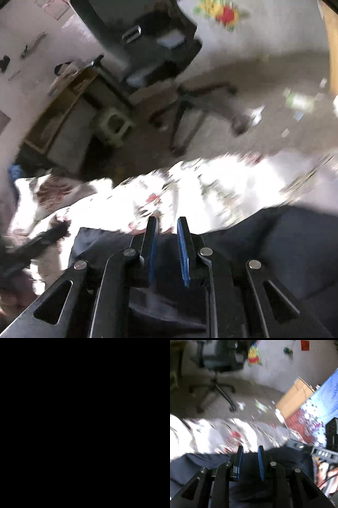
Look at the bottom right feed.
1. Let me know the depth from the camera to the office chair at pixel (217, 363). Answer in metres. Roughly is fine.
Maybe 0.43 m.
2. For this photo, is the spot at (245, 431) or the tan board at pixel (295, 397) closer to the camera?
The spot at (245, 431) is the nearer one.
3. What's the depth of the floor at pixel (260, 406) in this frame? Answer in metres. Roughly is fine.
Roughly 1.18 m.
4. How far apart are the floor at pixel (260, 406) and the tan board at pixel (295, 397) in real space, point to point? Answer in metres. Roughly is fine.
Just about 0.59 m.
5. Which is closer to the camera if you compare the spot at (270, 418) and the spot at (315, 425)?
The spot at (315, 425), it seems.
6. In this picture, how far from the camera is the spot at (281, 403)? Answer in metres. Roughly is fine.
Somewhere near 1.39 m.
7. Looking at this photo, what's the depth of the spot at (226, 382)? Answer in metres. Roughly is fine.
It's about 1.15 m away.
